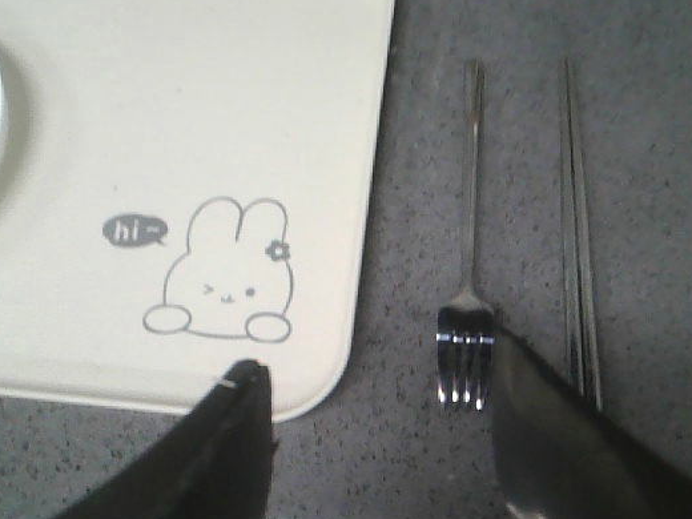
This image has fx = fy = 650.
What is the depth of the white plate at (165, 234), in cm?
33.4
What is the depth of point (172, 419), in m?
0.28
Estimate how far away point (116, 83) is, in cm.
35.6
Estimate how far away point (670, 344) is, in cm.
28.1
